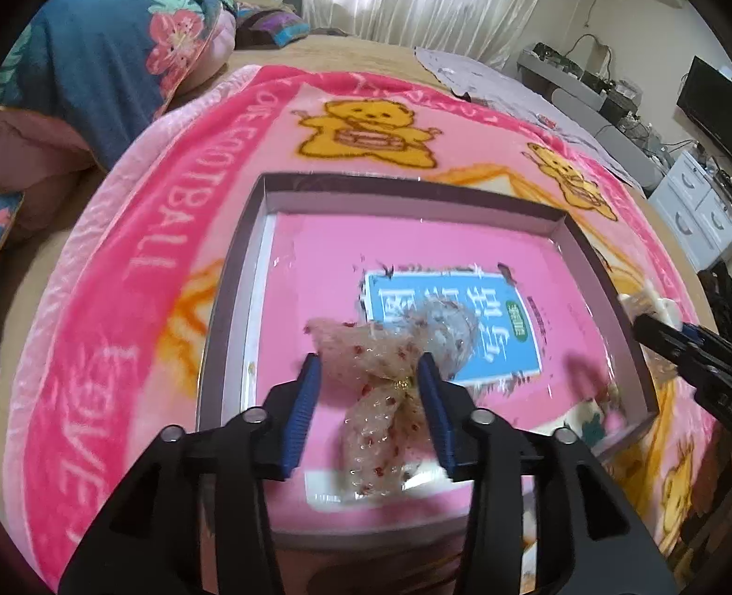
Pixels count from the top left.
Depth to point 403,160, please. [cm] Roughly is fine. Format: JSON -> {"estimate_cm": 30}
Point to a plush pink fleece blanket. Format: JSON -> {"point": [148, 257]}
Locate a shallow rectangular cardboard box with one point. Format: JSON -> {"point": [233, 275]}
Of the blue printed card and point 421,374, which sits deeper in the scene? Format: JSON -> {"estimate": "blue printed card"}
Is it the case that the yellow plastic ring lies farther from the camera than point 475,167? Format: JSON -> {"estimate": null}
